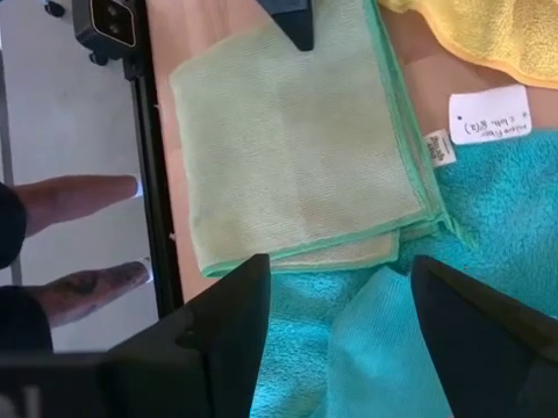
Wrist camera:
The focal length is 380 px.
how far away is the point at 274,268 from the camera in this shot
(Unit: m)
Around 0.30m.

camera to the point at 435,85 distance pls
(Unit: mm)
260mm or so.

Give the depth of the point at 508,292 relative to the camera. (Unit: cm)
The depth is 23cm.

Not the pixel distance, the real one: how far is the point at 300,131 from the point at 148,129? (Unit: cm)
My estimate is 16cm.

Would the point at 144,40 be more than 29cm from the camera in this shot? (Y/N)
Y

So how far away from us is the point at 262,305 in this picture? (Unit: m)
Approximately 0.09m.

